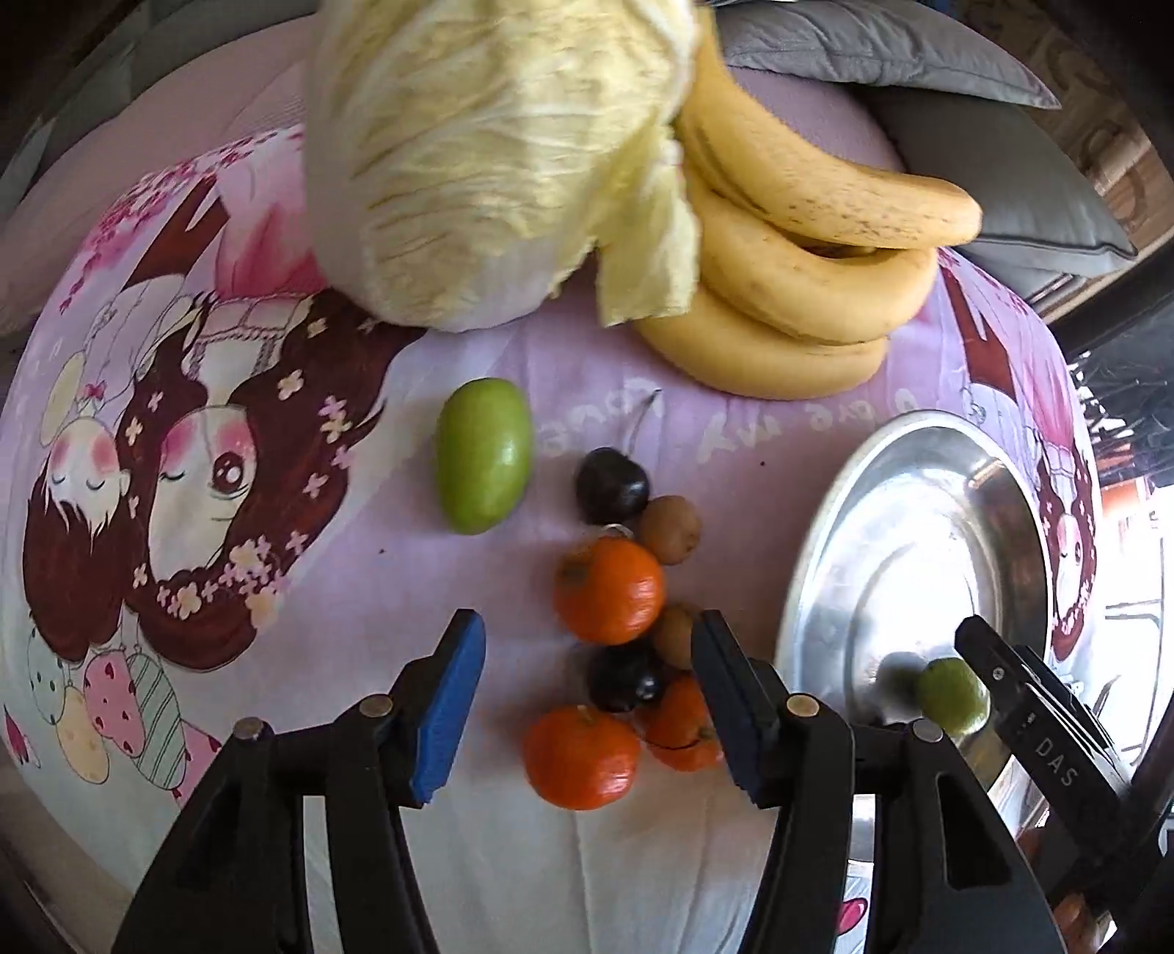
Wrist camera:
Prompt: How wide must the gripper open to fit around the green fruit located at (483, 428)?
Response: approx. 1.3 inches

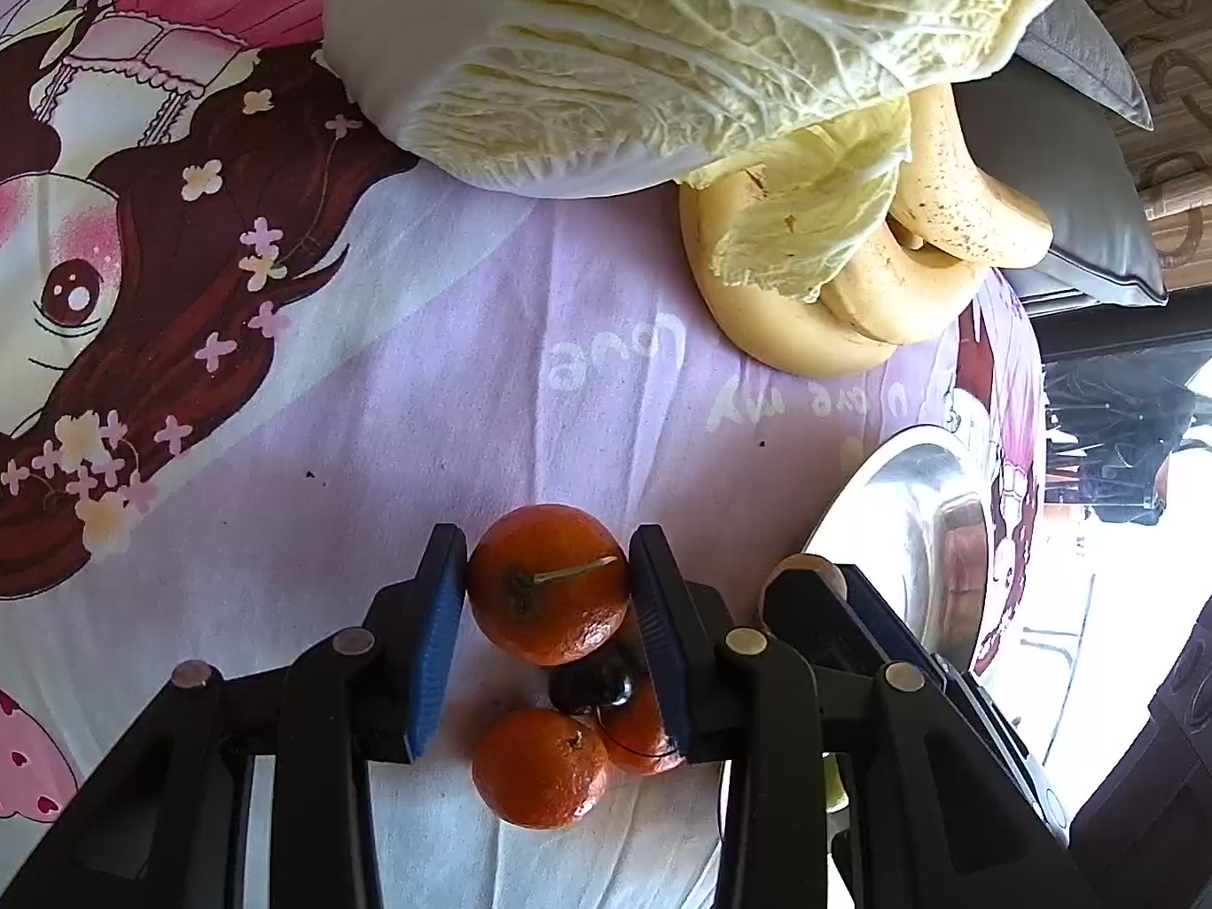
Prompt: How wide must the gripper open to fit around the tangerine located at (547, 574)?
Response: approx. 1.4 inches

